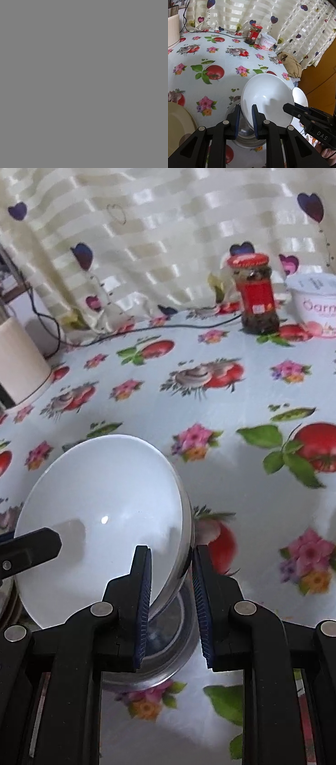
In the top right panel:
point column 284, row 50 camera depth - 73 cm.
camera depth of point column 286, row 58 - 64 cm.
farther one between the yoghurt tub near column 267, row 41 and the steel bowl near column 245, row 139 - The yoghurt tub.
camera-nearest of point column 211, row 112 and the red-lidded jar near column 254, row 34 - Point column 211, row 112.
point column 246, row 100 z-depth - 14 cm.
nearer the camera, point column 226, row 92 or the floral tablecloth near column 222, row 56 - Point column 226, row 92.
point column 304, row 59 distance from lens - 77 cm.
estimated depth of point column 312, row 83 - 79 cm.
